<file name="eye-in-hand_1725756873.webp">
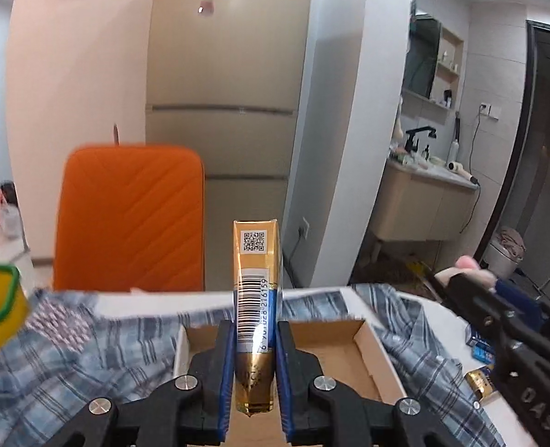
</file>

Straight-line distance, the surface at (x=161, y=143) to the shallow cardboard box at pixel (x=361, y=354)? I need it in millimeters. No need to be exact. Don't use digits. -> Eight hundred thirty millimetres
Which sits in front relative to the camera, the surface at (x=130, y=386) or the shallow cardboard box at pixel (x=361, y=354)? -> The surface at (x=130, y=386)
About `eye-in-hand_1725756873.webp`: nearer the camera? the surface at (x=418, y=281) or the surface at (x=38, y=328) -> The surface at (x=38, y=328)
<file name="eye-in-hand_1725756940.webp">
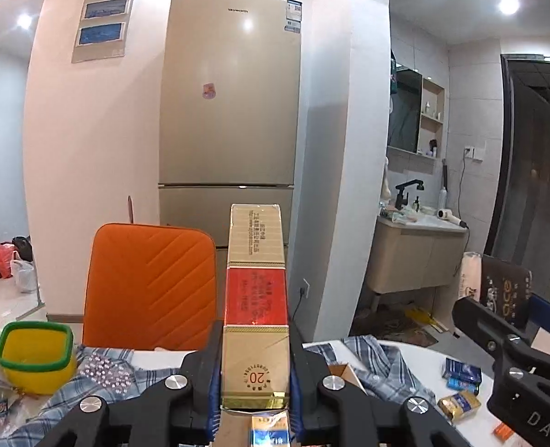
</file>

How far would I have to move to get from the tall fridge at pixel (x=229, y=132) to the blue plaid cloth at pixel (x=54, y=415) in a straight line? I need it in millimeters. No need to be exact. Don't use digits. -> Nine hundred fifty-nine millimetres
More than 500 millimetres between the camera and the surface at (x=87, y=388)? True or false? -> False
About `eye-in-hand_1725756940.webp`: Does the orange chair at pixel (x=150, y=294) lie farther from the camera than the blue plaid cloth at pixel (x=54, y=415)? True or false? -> True
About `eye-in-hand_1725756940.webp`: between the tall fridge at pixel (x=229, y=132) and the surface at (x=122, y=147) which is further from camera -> The surface at (x=122, y=147)
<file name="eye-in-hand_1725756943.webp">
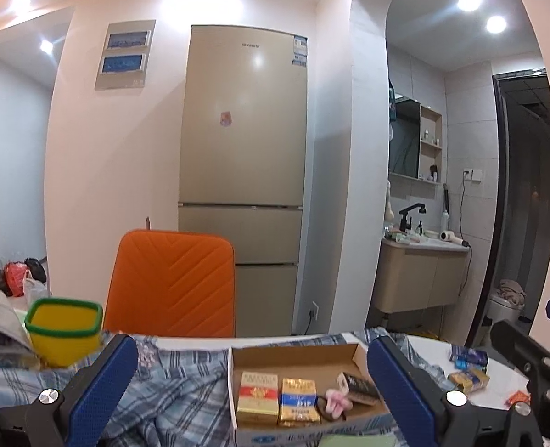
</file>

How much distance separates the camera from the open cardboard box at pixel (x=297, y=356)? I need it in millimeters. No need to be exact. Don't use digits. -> Four hundred forty-six millimetres
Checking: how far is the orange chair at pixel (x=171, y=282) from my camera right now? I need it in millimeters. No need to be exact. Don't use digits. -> Six hundred ninety-five millimetres
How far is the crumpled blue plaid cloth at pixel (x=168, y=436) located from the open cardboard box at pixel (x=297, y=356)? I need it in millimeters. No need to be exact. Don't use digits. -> Two hundred sixty-two millimetres
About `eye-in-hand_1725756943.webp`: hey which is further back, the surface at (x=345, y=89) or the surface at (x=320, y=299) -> The surface at (x=320, y=299)
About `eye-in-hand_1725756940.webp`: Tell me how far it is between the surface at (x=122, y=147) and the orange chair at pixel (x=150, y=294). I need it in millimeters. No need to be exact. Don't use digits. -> One thousand twenty-six millimetres
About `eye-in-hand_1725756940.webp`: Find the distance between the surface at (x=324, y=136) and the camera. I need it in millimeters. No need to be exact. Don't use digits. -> One thousand three hundred eighty-one millimetres
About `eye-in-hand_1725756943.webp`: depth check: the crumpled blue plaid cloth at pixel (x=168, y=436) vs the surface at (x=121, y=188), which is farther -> The surface at (x=121, y=188)
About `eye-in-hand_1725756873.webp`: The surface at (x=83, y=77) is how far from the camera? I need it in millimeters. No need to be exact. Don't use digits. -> One thousand fifteen millimetres
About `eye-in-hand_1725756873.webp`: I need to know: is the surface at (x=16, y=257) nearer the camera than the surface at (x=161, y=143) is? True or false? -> False
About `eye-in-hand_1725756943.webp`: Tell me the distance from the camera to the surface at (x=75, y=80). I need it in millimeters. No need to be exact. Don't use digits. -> One thousand two hundred fifty millimetres
